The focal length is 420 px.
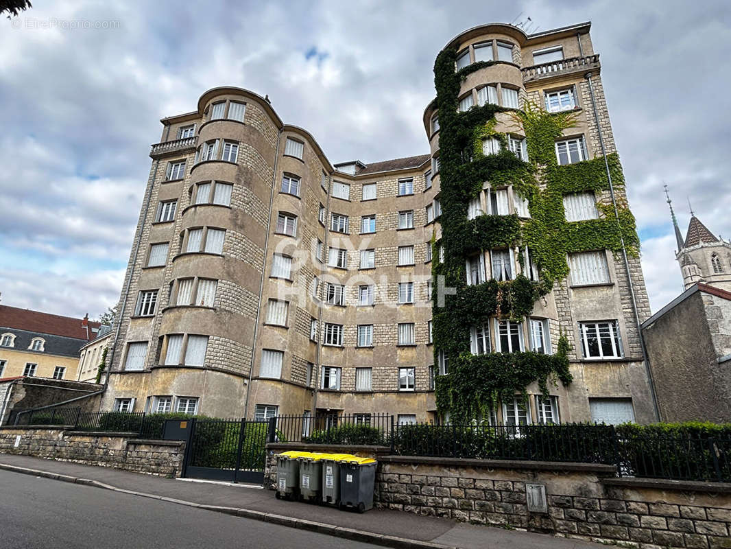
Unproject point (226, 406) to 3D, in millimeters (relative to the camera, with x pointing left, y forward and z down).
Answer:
(6724, 20328, 6392)

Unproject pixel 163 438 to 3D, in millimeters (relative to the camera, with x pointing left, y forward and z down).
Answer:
(7057, 14672, 5715)

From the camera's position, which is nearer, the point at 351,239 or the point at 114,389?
the point at 114,389

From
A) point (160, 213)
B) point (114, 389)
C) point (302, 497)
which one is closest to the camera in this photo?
point (302, 497)

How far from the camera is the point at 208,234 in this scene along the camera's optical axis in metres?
23.0

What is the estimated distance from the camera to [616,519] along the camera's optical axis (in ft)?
26.6

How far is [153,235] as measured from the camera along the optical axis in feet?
86.7

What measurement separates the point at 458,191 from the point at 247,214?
38.9 feet

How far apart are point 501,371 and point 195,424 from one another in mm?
11523

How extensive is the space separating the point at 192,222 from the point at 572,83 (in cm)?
2215

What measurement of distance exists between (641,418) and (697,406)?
10.0 feet

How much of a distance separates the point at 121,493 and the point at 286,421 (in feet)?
35.0

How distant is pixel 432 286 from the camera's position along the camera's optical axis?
75.8ft

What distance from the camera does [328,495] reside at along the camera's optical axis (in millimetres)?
10172

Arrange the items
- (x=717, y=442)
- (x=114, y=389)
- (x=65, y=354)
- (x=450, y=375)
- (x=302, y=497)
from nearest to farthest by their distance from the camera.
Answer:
(x=717, y=442) → (x=302, y=497) → (x=450, y=375) → (x=114, y=389) → (x=65, y=354)

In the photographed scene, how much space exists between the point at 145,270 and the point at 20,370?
36.0m

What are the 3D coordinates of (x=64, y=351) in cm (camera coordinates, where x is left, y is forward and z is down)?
(3760, 5238, 954)

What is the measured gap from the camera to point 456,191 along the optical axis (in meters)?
21.4

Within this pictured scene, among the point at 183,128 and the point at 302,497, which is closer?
the point at 302,497

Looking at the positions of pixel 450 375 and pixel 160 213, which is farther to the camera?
pixel 160 213

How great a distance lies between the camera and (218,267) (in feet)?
72.4

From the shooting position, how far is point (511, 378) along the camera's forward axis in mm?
16547

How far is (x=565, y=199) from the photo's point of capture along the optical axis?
20.9 meters
